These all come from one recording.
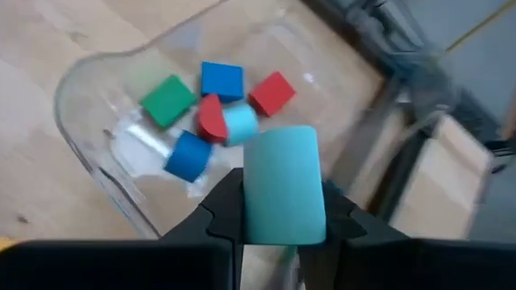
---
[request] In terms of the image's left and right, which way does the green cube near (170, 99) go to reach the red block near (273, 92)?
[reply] Right
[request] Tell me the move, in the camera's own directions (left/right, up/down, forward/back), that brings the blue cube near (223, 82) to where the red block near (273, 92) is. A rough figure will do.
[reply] Right: 46 mm, down: 6 mm and forward: 15 mm
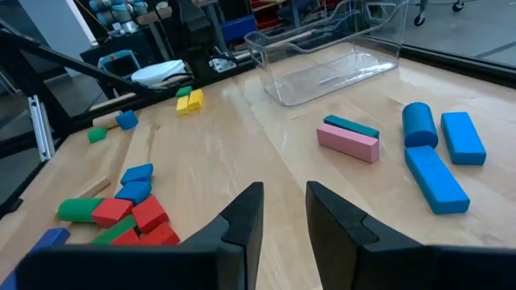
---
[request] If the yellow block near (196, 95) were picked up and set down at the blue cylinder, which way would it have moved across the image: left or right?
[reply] Right
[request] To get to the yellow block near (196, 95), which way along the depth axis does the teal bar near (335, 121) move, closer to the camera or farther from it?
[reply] Farther
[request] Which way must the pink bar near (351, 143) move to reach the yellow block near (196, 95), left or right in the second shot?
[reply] Left
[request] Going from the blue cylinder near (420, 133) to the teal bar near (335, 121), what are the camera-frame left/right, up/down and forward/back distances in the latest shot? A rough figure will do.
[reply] Left: 69 mm, up: 18 mm and forward: 60 mm
